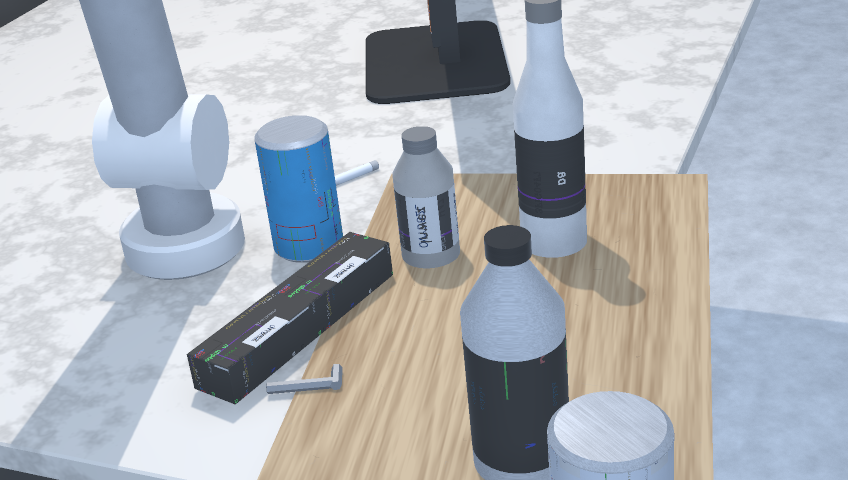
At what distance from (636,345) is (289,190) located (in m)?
0.337

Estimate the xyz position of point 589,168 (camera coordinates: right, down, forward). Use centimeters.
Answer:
(16.7, -7.2, 126.4)

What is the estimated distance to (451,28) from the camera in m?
1.491

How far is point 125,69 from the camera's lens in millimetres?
1055

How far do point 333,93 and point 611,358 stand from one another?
2.067 ft

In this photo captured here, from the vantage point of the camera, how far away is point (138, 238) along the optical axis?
3.776 feet

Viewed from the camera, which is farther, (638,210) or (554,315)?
(638,210)

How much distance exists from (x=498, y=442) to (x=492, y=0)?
0.994 meters

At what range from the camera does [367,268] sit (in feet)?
3.541

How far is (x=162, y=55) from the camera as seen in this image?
1.063 meters

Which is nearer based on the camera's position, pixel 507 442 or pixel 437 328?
pixel 507 442

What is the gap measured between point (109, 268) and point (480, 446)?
1.566 feet

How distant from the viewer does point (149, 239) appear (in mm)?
1147

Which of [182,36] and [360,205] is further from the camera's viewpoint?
[182,36]

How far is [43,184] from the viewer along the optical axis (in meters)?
1.348

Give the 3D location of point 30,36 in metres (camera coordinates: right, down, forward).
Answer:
(-0.554, -0.287, 1.766)

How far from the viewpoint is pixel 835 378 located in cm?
224.8
